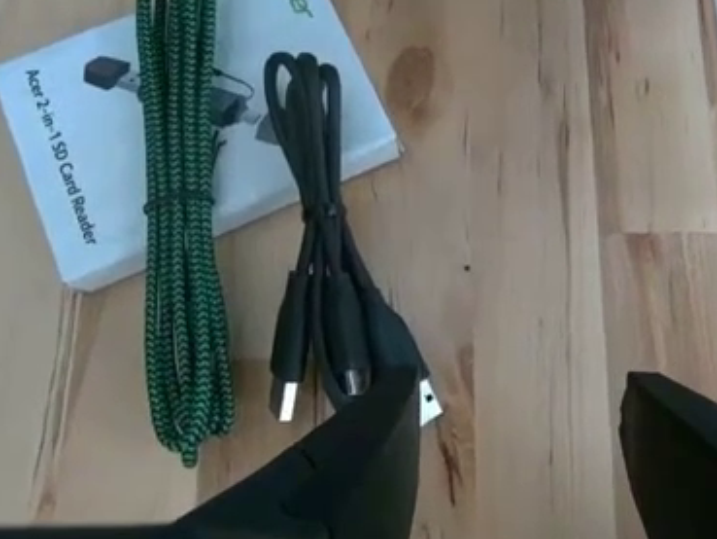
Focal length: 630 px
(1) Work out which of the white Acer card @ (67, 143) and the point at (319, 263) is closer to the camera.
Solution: the point at (319, 263)
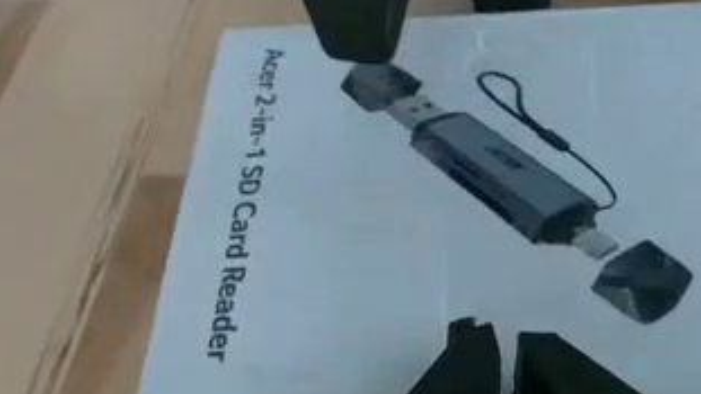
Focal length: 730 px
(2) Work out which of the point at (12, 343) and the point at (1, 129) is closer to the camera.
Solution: the point at (12, 343)
